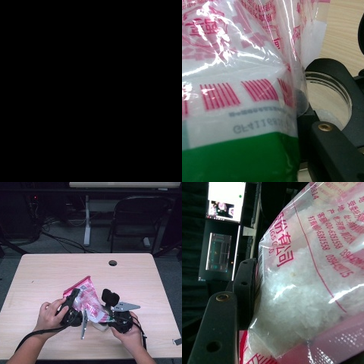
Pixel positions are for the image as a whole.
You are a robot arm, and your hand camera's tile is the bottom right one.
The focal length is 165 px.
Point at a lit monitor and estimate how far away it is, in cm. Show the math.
Location: (227, 200)
Edges: (208, 200), (243, 202)
Apparent size = sqrt((243 - 208)**2 + (202 - 200)**2) = 35 px
Real size ~ 35.5 cm
Depth = focal length * real size / apparent size = 165 * 35.5 / 35 = 167.4 cm
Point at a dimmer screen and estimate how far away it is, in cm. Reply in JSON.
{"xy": [217, 252], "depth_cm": 174.4}
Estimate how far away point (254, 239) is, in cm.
131.6
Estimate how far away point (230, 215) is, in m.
1.710
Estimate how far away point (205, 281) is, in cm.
179.1
